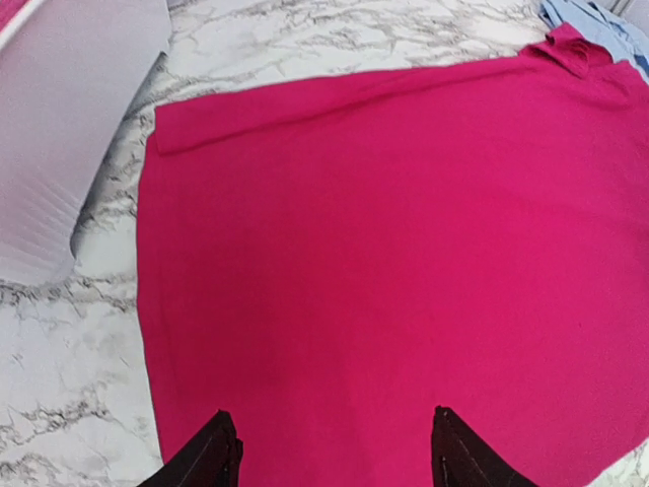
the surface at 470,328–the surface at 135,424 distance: 24.9 centimeters.
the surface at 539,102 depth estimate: 30.2 centimeters.
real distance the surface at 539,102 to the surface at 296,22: 28.5 centimeters.
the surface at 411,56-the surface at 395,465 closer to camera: The surface at 395,465.
